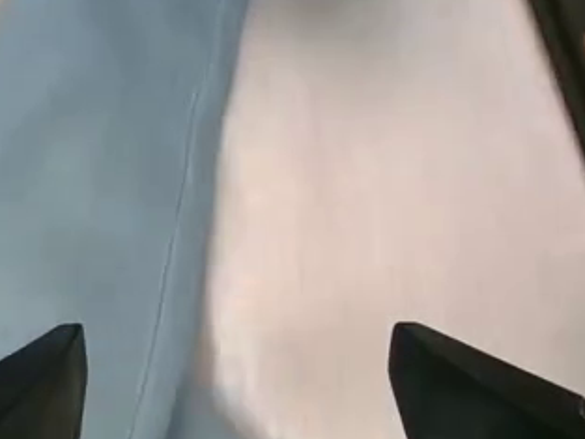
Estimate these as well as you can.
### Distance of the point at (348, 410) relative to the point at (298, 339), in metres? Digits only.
0.042

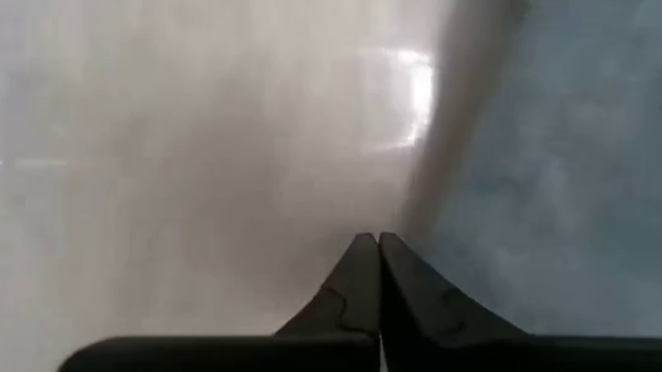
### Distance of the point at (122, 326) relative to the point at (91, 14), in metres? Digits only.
0.085

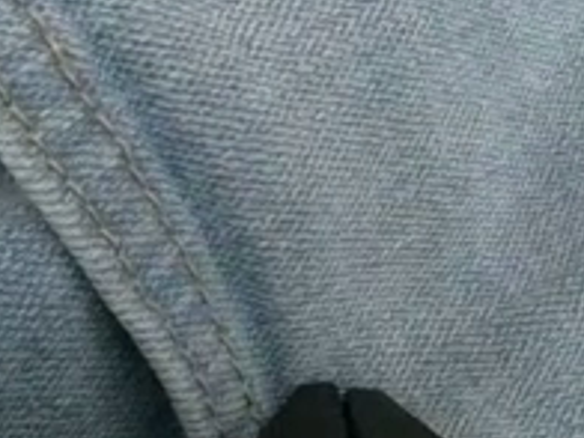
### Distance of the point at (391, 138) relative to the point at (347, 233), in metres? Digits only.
0.014

